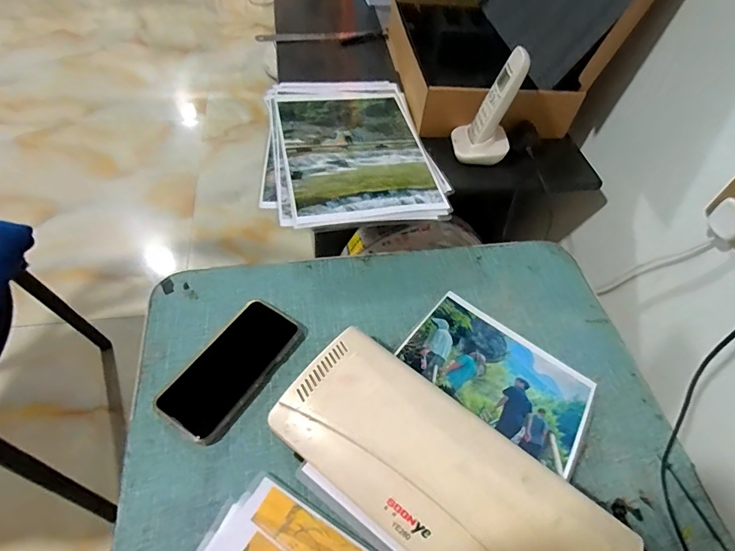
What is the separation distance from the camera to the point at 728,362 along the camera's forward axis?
21.05 inches

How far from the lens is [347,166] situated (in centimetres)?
62.8

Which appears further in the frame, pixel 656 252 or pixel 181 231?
pixel 181 231

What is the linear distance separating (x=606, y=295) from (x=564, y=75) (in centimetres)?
37.7

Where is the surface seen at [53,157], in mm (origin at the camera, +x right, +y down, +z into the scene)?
(-994, -374, 1369)

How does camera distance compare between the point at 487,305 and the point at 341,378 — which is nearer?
the point at 341,378

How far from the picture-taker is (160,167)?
1.411 meters

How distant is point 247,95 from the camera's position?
1.688 meters

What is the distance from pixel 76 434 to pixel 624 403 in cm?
97.6

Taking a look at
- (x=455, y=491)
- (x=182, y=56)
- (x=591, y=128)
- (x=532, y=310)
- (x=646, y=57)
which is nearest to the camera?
(x=455, y=491)

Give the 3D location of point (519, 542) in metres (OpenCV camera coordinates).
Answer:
(0.127, 0.223, 0.354)

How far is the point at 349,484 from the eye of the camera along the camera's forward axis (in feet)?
1.289

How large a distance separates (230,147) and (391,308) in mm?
1118

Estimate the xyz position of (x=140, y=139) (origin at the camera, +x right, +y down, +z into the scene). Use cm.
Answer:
(-76.7, -46.2, 145.8)

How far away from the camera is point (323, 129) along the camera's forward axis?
0.673 metres

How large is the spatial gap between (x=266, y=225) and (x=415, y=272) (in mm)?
727

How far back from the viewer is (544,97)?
66.5 centimetres

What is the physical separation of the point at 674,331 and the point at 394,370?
46.0cm

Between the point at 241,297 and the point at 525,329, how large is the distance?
36.9 centimetres

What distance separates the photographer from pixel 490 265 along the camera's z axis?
61.2cm

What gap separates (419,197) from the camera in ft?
1.948

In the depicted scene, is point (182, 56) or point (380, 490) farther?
point (182, 56)

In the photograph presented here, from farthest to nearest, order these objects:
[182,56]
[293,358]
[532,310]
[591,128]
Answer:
[182,56] > [591,128] > [532,310] > [293,358]
